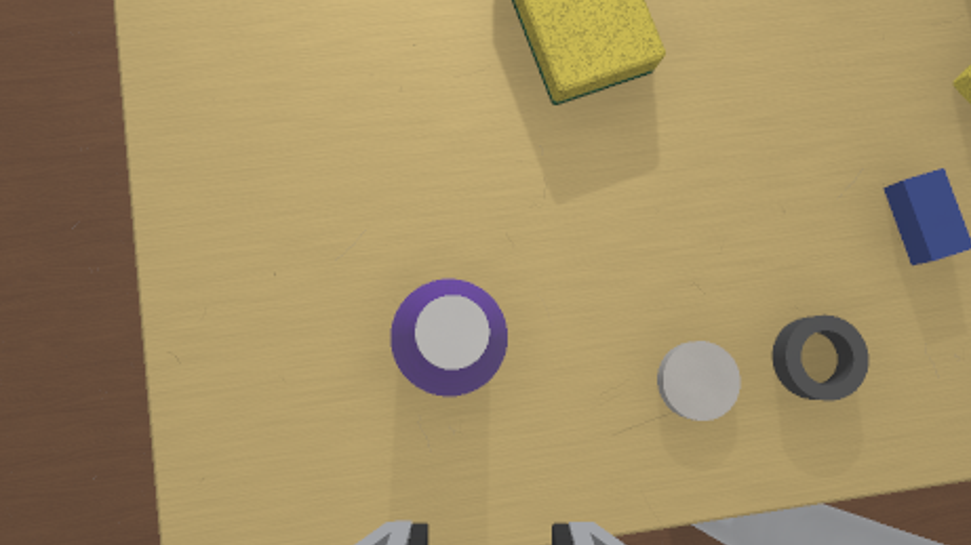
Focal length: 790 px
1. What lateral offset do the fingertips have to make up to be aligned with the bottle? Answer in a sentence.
Lining my fingers up with the bottle takes a sideways move of 1.6 centimeters to the left.
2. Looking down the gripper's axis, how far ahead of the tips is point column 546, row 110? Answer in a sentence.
Point column 546, row 110 lies ahead of the gripper tips, along the gripper axis, by 40.8 centimeters.
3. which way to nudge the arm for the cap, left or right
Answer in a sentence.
Relative to the gripper, the cap is on the right.
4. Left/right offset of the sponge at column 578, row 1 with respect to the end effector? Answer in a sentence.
Compared with the fingertips, the sponge at column 578, row 1 sits off to the side by 5.3 centimeters to the right.
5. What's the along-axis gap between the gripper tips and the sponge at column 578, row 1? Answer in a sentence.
Ignoring sideways offset, the sponge at column 578, row 1 is ahead of the fingertips along the gripper's pointing direction by 39.7 centimeters.
